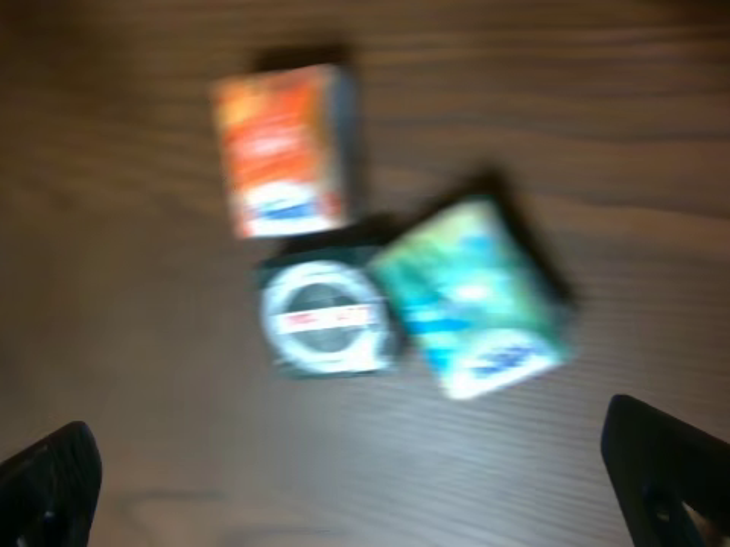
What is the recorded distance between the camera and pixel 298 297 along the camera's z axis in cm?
23.5

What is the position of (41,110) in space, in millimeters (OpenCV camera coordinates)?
(-198, -100, 289)

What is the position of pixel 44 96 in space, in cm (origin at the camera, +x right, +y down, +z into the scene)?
(-19.4, -10.8, 28.5)

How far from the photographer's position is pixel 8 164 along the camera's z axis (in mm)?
308

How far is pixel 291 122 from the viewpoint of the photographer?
0.689ft

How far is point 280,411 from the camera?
285 mm

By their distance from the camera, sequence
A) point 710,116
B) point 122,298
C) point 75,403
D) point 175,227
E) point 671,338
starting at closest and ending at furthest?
point 710,116 → point 671,338 → point 175,227 → point 122,298 → point 75,403

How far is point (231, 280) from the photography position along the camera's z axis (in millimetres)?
274

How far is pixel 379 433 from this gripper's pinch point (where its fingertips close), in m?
0.181

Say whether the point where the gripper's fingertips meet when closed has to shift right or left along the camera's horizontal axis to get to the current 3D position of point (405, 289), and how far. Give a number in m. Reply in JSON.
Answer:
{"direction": "right", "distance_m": 0.023}

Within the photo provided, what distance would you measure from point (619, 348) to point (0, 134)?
0.377 metres

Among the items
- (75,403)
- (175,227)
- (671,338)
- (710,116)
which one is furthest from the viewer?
(75,403)

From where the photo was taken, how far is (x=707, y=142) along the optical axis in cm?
19.3

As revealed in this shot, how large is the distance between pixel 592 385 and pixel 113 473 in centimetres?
32.2

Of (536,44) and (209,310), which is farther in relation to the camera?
(209,310)

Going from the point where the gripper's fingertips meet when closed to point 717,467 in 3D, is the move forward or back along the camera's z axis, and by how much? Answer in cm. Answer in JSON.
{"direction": "back", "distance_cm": 2.4}

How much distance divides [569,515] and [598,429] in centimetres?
4.9

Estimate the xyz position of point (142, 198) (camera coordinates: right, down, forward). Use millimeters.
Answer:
(-130, -44, 280)

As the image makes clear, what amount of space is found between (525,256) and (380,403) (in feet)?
0.350

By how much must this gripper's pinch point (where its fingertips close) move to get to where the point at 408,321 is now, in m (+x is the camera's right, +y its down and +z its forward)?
(0.025, -0.013, 0.124)

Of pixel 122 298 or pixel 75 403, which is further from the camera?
pixel 75 403

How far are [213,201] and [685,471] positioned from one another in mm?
241

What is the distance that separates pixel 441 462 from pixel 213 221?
178 millimetres

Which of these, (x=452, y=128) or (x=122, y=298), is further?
(x=122, y=298)

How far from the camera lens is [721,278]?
0.662 ft

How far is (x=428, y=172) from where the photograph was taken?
227 millimetres

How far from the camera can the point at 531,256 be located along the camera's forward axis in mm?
222
